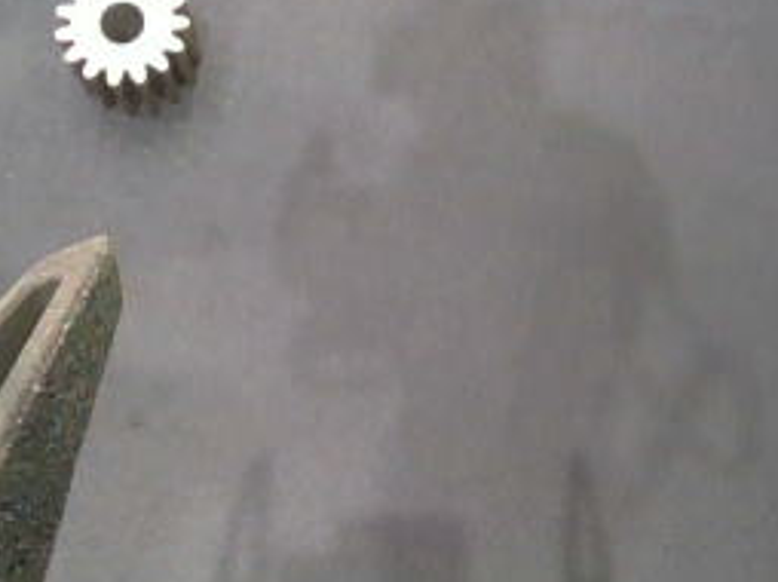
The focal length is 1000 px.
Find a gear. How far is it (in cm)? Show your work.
Location: (127, 35)
Edges: (65, 61), (188, 15)
Apparent size = √((188 − 65)² + (61 − 15)²) = 131 px
True size ≈ 4.2 cm
Distance from the camera = focal length × true size ÷ apparent size = 1000 × 4.2 ÷ 131 = 32.1 cm
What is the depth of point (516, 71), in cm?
34.9
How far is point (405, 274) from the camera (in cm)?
33.6
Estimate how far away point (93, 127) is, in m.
0.339
